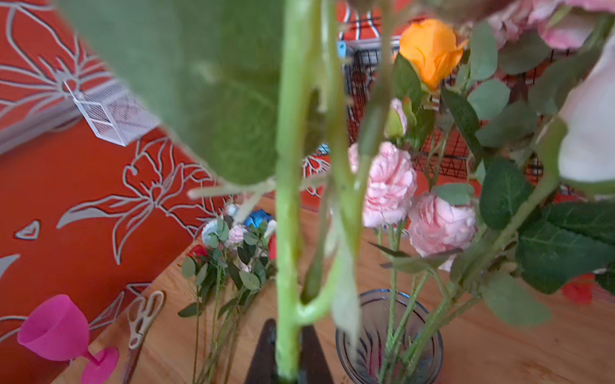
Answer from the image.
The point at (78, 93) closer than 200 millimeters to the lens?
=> nope
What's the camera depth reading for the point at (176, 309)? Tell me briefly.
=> It's 672 millimeters away.
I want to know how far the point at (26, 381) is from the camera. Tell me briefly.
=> The camera is 612 millimeters from the point at (26, 381).
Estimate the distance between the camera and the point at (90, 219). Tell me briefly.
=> Looks like 643 millimeters.
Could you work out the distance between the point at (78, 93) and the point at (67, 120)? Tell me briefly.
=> They're about 60 millimeters apart.
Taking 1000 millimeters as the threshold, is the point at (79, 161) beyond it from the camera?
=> nope
